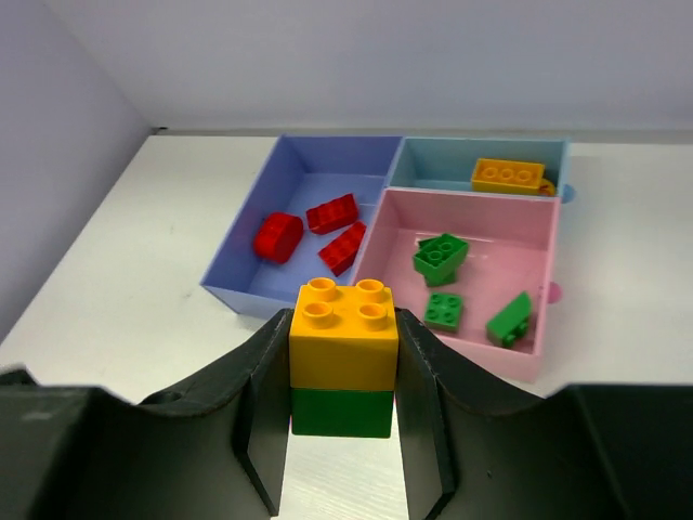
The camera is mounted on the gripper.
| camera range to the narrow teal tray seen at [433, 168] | 49.8 cm. |
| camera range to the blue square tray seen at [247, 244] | 50.5 cm. |
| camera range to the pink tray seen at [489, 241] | 45.1 cm. |
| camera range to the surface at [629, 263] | 39.5 cm. |
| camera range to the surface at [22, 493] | 3.1 cm. |
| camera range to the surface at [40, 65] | 65.4 cm. |
